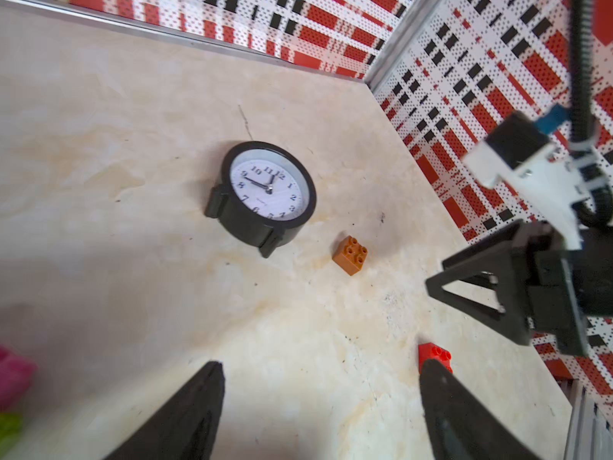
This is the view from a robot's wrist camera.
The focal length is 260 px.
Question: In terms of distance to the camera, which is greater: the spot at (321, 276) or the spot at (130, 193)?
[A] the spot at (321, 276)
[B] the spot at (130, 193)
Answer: A

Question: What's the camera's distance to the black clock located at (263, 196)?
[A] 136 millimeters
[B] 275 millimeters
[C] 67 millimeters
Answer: B

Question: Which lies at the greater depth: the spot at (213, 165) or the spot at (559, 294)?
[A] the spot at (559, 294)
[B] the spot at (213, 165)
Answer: B

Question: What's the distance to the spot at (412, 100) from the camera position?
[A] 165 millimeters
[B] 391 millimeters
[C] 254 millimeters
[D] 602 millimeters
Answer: D

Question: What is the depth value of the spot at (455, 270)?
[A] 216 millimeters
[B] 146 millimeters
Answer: A

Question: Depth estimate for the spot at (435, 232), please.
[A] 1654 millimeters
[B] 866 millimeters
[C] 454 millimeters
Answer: C

